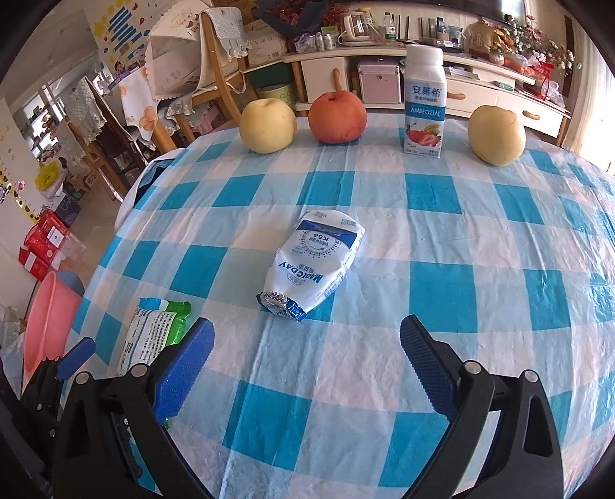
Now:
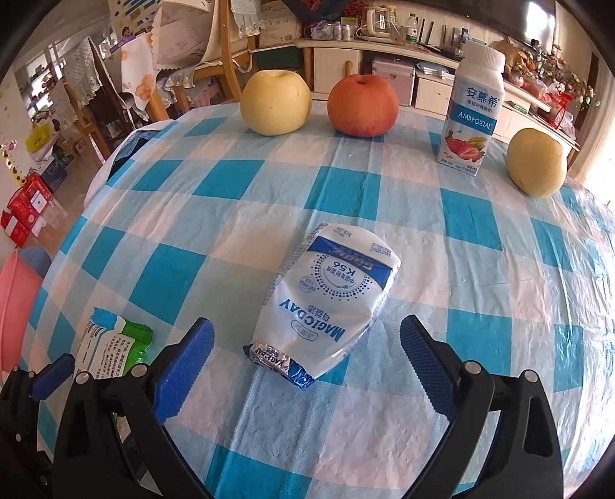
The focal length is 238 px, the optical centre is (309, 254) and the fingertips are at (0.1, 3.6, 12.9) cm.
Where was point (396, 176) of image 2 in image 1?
[367, 170]
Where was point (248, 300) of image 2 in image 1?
[259, 270]
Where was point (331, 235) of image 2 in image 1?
[312, 218]
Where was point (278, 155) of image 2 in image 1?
[275, 168]
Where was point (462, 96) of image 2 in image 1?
[410, 94]
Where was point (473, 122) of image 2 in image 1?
[424, 113]
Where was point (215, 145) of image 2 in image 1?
[224, 166]
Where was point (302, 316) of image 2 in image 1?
[295, 271]
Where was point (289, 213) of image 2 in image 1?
[286, 210]
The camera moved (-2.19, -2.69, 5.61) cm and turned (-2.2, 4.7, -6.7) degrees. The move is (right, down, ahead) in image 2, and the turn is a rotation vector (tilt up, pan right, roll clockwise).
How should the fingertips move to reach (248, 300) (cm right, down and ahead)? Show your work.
Same point in image 1: (259, 270)
Lens distortion: small
Without the rotation = (259, 270) rotated by (2.2, -4.7, 6.7) degrees = (237, 254)
Shift in y = 254 - 300 = -46 px
Pixels from centre = 254 - 254 = 0 px
Depth = (focal length · move down - pixels from centre · move ahead) / shift = (238 · (-2.69) - 0 · 5.61) / (-46) = (-640.22 - 0) / (-46) = -640.22 / (-46) = 13.9 cm
Right of the camera ≈ -3.7 cm
Down from the camera ≈ 2.8 cm
From the fingertips = (right, down, depth) - fingertips = (-3.7, 2.8, 13.9) - (0.1, 3.6, 12.9) = (-3.8, -0.8, 1.0) cm
If I closed now, would that point be between the fingertips? maybe
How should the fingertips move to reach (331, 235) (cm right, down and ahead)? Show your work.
Same point in image 1: (312, 218)
Lens distortion: small
Without the rotation = (312, 218) rotated by (2.2, -4.7, 6.7) degrees = (297, 208)
Shift in x = 297 - 331 = -34 px
Pixels from centre = 297 - 309 = -12 px
Depth = (focal length · move right - pixels from centre · move ahead) / shift = (238 · (-2.19) - (-12) · 5.61) / (-34) = (-521.22 - (-67.32)) / (-34) = -453.9 / (-34) = 13.3 cm
Right of the camera = (x - centre x) · depth / focal length = (331 - 309) · 13.3 / 238 = 1.2 cm
Down from the camera = (y - centre y) · depth / focal length = (235 - 254) · 13.3 / 238 = -1.1 cm
From the fingertips = (right, down, depth) - fingertips = (1.2, -1.1, 13.3) - (0.1, 3.6, 12.9) = (1.1, -4.7, 0.4) cm
If I closed now, would that point be between the fingertips? no
